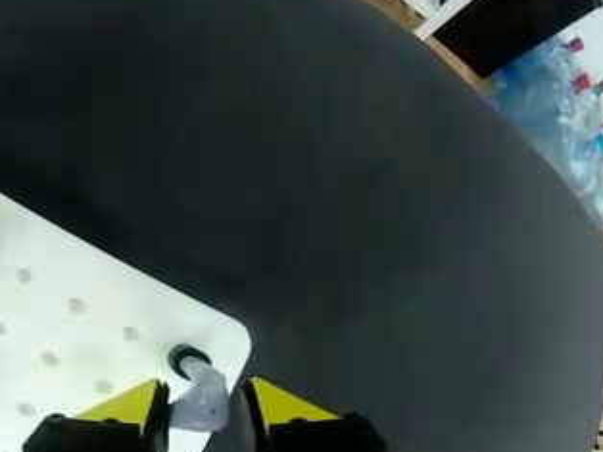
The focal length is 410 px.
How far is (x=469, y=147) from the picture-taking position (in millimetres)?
221

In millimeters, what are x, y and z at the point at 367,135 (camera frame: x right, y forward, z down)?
(32, 185, -42)

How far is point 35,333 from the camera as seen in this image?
0.103 meters

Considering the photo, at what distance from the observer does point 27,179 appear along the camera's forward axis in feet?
0.378

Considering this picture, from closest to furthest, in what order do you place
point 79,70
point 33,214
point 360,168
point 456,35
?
point 33,214, point 79,70, point 360,168, point 456,35

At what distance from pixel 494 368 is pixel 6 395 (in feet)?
0.742

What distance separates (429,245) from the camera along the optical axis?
7.40 inches

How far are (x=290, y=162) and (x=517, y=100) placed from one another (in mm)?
1605

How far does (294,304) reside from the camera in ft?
0.494

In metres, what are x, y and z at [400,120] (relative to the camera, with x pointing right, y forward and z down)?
(0.051, 0.198, -0.053)

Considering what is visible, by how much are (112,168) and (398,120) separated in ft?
0.450

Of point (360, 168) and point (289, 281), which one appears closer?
point (289, 281)

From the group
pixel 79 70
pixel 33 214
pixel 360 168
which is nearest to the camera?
pixel 33 214

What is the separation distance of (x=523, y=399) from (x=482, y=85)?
5.474 ft

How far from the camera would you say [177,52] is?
0.495 ft

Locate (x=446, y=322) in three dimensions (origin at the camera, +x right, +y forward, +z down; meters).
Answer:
(0.072, 0.185, 0.045)

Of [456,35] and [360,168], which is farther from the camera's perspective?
[456,35]

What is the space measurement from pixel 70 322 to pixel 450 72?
243 millimetres

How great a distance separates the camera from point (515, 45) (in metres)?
1.337

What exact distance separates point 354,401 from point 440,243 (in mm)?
86

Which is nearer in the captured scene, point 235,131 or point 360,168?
point 235,131

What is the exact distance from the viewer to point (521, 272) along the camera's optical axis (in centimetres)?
22.3

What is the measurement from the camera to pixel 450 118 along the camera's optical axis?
0.716 feet
